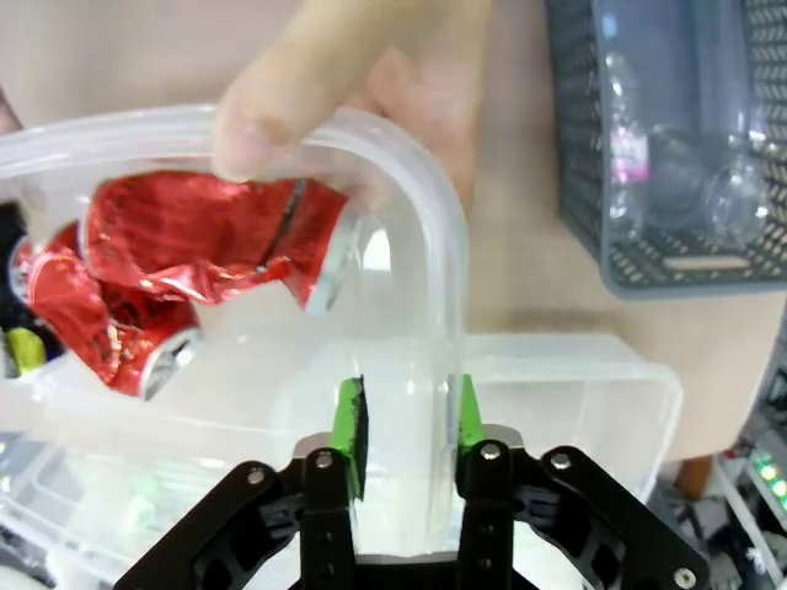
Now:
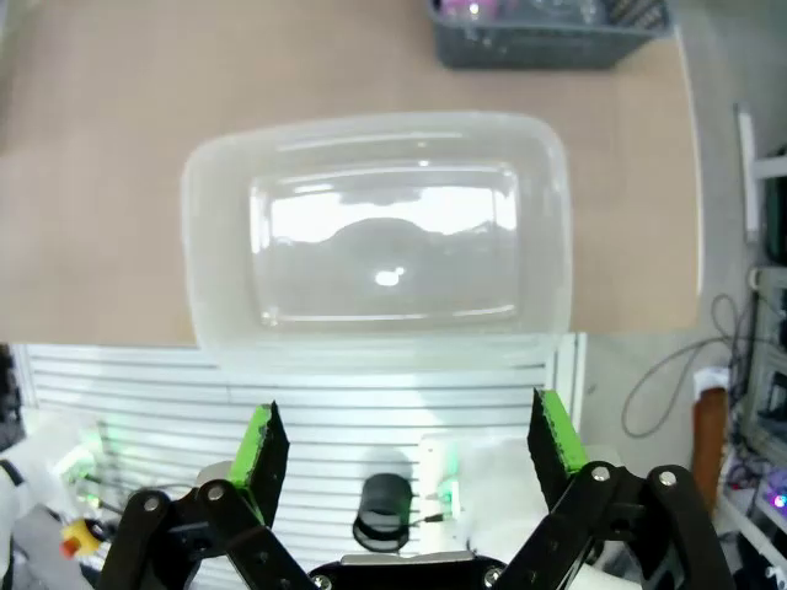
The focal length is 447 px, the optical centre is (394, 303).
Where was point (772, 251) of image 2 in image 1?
out of view
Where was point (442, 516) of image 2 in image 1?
hidden
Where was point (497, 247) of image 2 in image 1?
[581, 410]
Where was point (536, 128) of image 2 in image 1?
[663, 374]
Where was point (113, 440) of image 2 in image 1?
[170, 491]
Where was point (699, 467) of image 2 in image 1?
hidden
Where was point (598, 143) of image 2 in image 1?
[699, 310]
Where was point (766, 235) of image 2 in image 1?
out of view
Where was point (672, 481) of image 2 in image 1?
on the gripper
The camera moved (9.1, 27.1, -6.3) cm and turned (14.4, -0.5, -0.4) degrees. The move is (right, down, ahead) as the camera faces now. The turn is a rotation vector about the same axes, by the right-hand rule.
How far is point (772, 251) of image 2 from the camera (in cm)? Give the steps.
Same point in image 1: out of view, so can't triangulate
Depth by eye ≈ 113.6 cm
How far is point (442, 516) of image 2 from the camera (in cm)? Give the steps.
Same point in image 1: hidden, so can't triangulate
Depth by eye ≈ 63.0 cm
